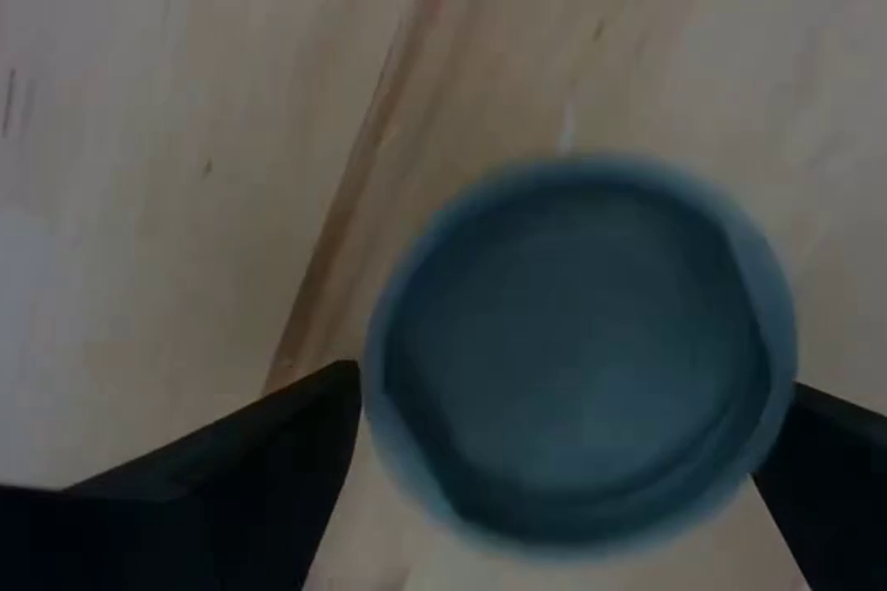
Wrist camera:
How far must the end effector travel sideways and vertically to aim directly at the teal fish tin at (x=582, y=345)? Roughly is fine. Tell me briefly.
Slide 3 mm right and 17 mm up.

